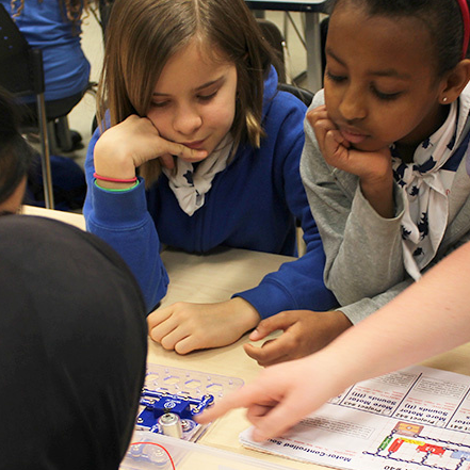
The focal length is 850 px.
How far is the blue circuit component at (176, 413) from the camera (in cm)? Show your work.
Edges: (137, 414), (205, 428)
Actual span ≈ 8.8 cm
Span in the image = √((205 - 137)² + (428 - 414)²) = 69 px
Distance = focal length × actual span / span in the image = 850 × 8.8 / 69 = 108.4 cm
